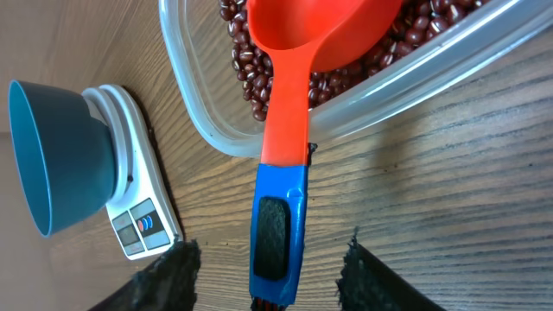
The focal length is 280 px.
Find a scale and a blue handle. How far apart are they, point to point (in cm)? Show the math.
Scale: pixel (141, 212), depth ≈ 32.7 cm
Blue handle: pixel (281, 184), depth ≈ 8.5 cm
Gap across the image ≈ 16.8 cm
Depth gap = 32.7 − 8.5 = 24.2 cm
Total distance = √(gap across the image² + depth gap²) = √(16.8² + 24.2²) = 29.5 cm
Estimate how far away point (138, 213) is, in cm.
33.1
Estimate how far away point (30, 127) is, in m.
0.34
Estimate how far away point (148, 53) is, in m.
0.31
